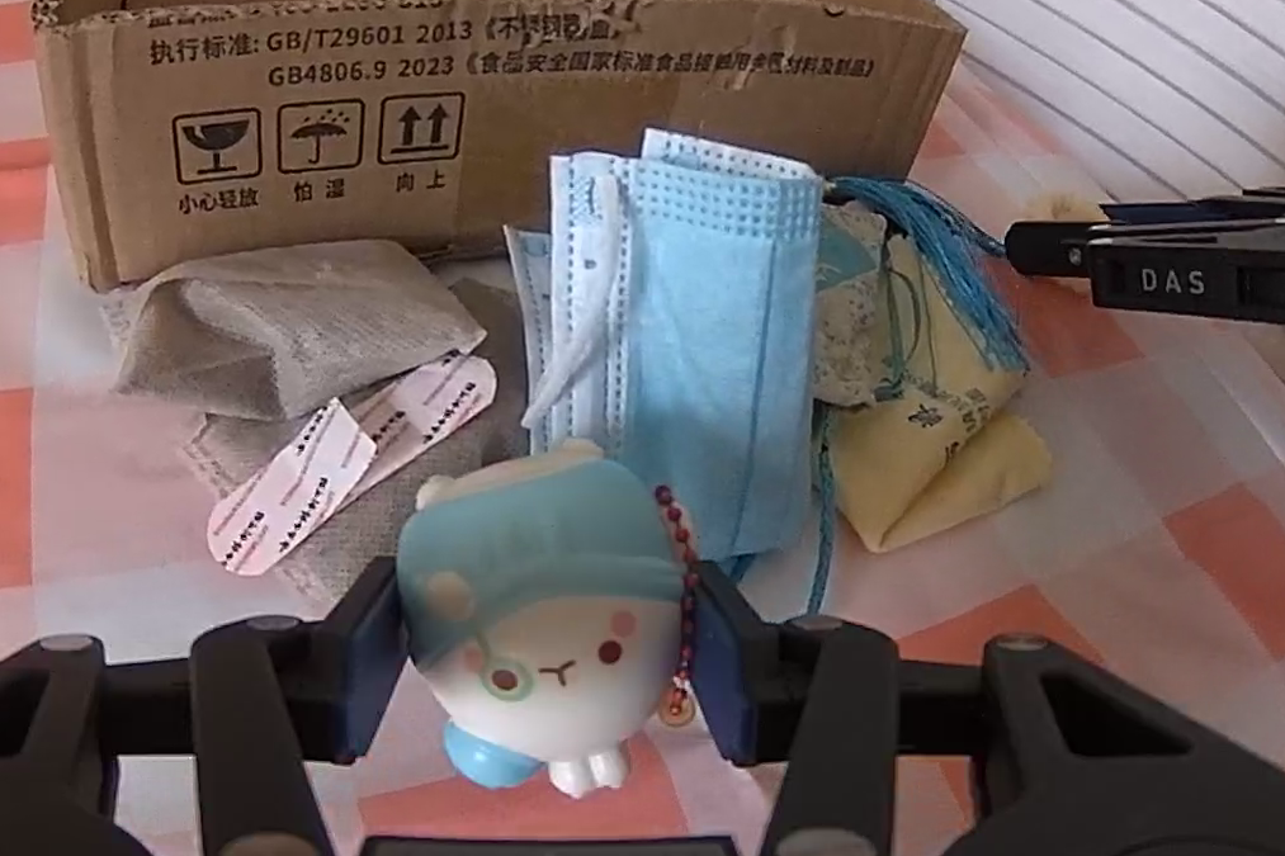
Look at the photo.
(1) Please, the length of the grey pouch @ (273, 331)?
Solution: 7.3cm
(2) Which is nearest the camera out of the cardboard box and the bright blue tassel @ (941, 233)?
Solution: the cardboard box
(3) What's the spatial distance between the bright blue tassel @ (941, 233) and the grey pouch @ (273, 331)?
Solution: 19.5cm
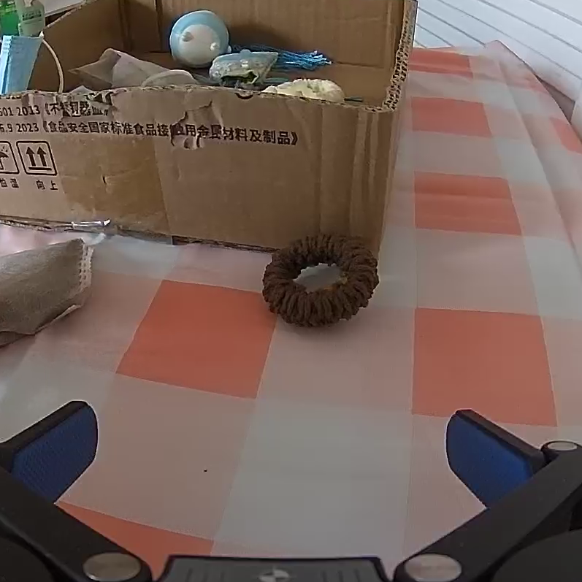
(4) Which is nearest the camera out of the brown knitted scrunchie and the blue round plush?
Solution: the brown knitted scrunchie
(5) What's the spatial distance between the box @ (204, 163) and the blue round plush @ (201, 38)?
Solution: 20.4cm
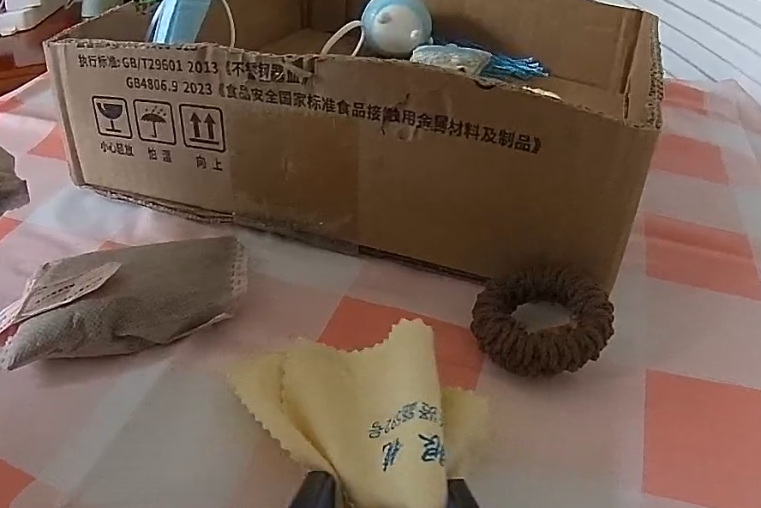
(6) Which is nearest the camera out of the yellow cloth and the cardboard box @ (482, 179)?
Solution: the yellow cloth
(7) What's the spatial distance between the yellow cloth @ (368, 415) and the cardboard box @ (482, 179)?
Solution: 10.2cm
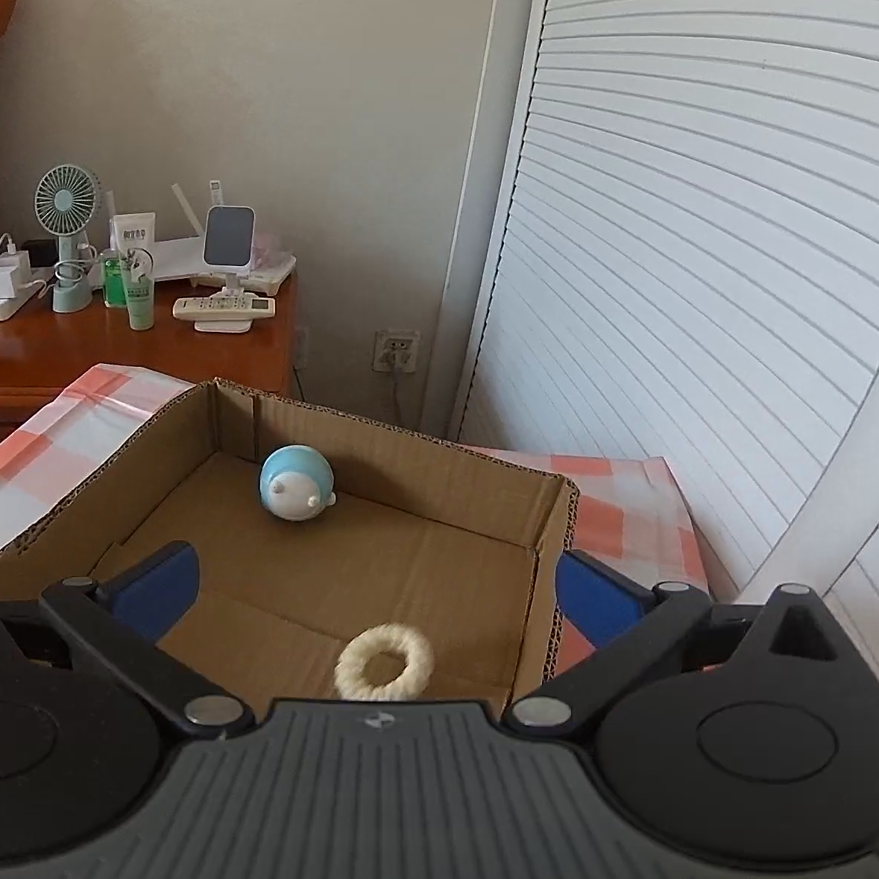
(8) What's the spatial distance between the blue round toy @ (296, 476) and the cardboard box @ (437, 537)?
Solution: 10.1cm
